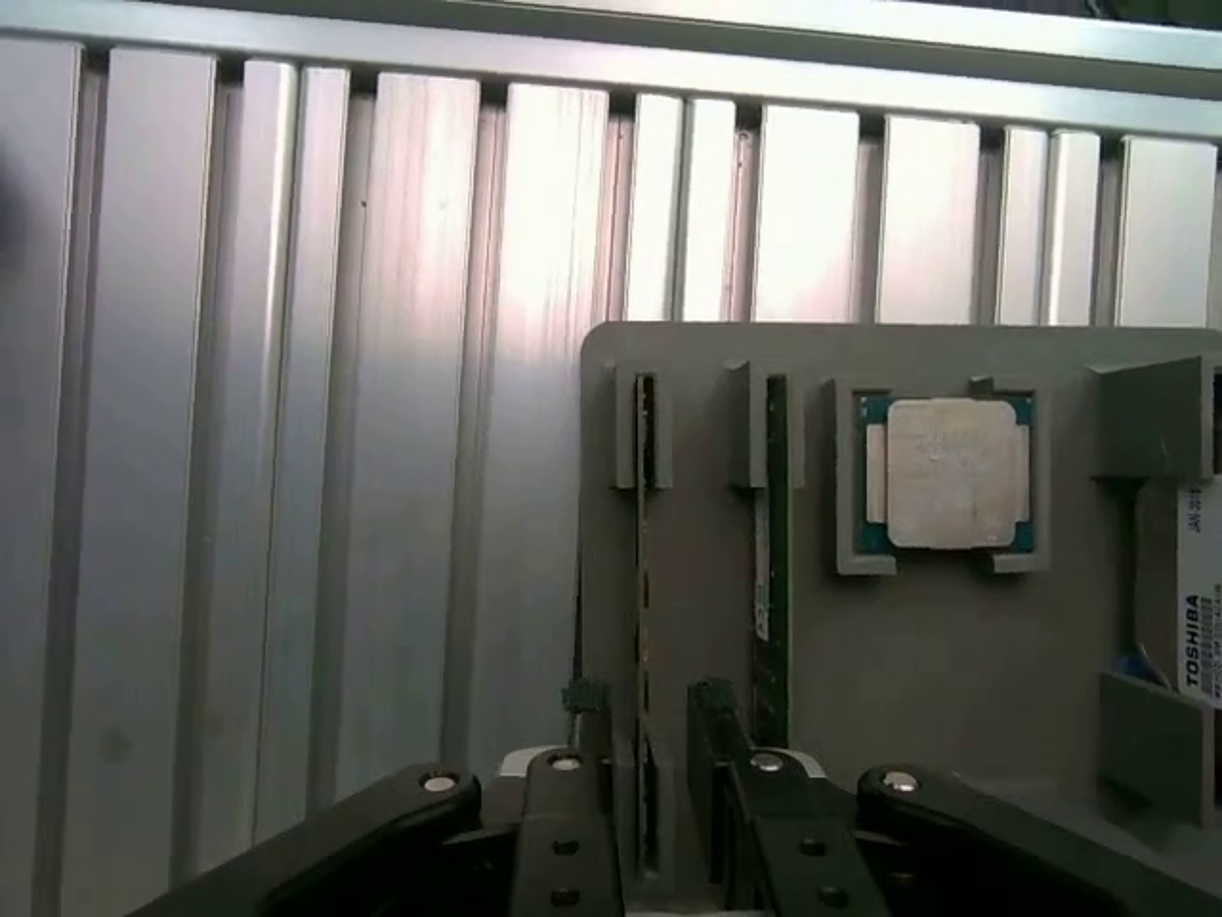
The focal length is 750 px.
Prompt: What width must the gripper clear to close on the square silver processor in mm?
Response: 48mm

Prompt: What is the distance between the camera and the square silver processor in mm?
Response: 217mm

